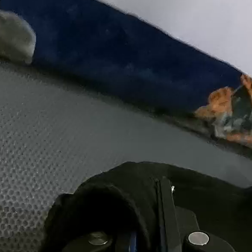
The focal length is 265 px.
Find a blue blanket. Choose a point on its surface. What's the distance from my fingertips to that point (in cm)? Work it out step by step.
Where the fingertips would meet: at (145, 185), depth ≈ 13.1 cm
Blue blanket: at (111, 42), depth ≈ 30.8 cm
Ahead = object depth - fingertip depth = 30.8 - 13.1 = 17.7 cm
Right of the fingertips ≈ -4.2 cm
Down from the fingertips ≈ -12.4 cm
Distance = sqrt(ahead^2 + right^2 + down^2) = sqrt(17.7^2 + (-4.2)^2 + (-12.4)^2) = 22.0 cm
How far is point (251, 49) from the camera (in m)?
0.468
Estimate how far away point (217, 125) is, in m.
0.445
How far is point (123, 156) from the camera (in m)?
0.316
